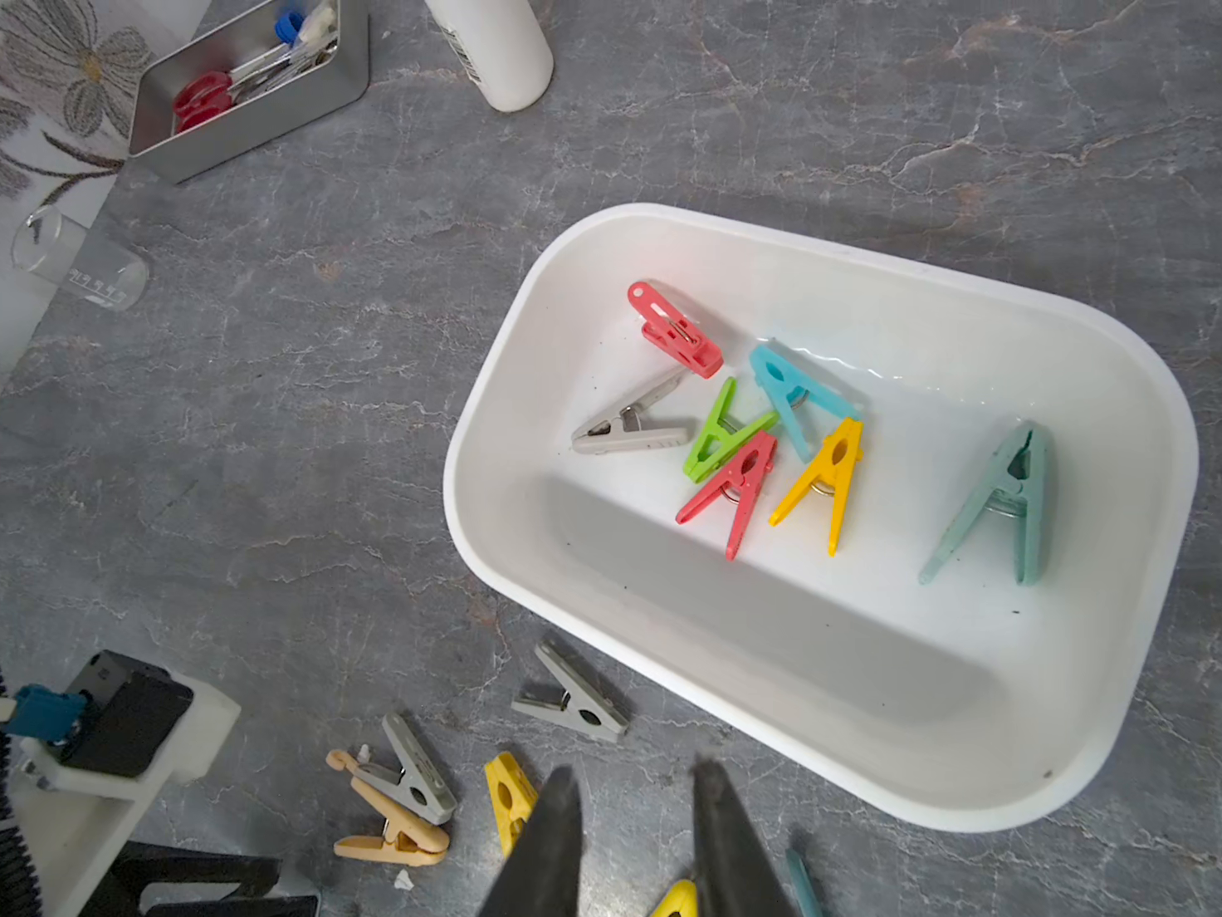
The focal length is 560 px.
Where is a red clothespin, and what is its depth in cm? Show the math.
Location: (672, 334)
Edge pixels: (627, 294), (717, 371)
Apparent size = √((717 − 627)² + (371 − 294)²) = 118 px
Actual size ≈ 5.7 cm
Depth = focal length × actual size ÷ apparent size = 560 × 5.7 ÷ 118 = 27.1 cm
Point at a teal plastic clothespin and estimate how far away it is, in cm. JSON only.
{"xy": [1009, 492], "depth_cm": 22.0}
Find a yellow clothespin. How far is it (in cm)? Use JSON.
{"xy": [832, 468], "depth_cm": 24.1}
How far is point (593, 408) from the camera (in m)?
0.294
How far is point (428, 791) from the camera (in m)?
0.268
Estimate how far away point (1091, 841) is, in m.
0.201
